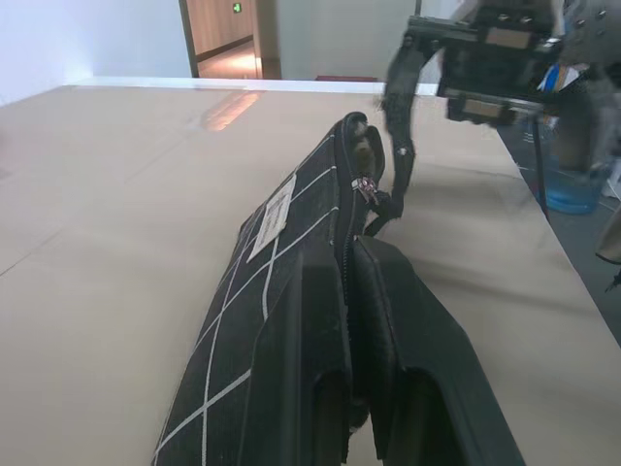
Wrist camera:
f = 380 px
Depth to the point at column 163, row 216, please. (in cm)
32.6 centimetres
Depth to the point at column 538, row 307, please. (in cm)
22.5 centimetres
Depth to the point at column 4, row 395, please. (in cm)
19.0 centimetres
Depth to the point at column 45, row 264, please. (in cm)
27.9 centimetres
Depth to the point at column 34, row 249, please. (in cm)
29.7 centimetres
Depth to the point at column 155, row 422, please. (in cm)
17.4 centimetres
